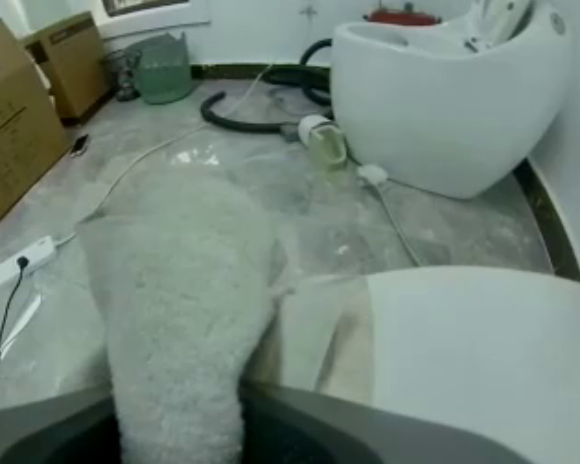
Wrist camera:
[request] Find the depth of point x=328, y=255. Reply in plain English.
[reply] The distance between the camera and point x=328, y=255 comes out to 73.3 cm.
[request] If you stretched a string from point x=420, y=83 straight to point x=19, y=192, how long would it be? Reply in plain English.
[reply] Measured point to point, point x=420, y=83 and point x=19, y=192 are 140.1 cm apart.
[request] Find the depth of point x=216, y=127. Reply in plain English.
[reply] Point x=216, y=127 lies at roughly 112.8 cm from the camera.
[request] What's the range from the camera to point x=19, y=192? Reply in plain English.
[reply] In this image, the depth of point x=19, y=192 is roughly 74.8 cm.
